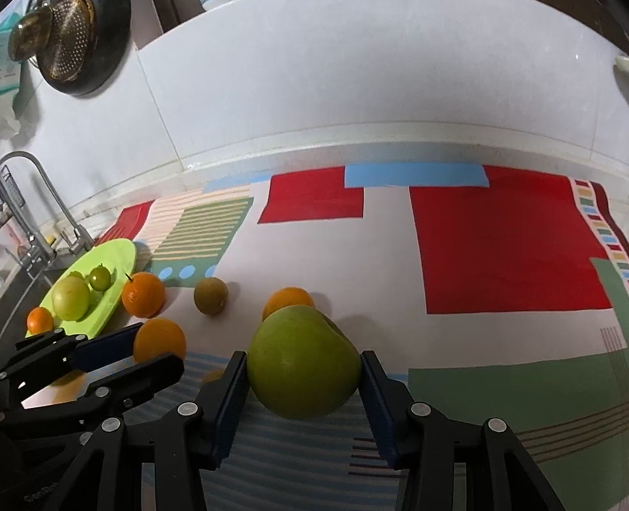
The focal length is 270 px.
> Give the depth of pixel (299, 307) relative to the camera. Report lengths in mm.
113 mm.
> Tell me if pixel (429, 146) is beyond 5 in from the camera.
Yep.
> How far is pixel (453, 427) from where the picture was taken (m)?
0.06 m.
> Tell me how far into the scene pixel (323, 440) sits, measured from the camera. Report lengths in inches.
4 in.
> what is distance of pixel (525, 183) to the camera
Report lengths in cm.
22 cm.
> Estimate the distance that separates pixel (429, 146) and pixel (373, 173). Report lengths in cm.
7 cm.
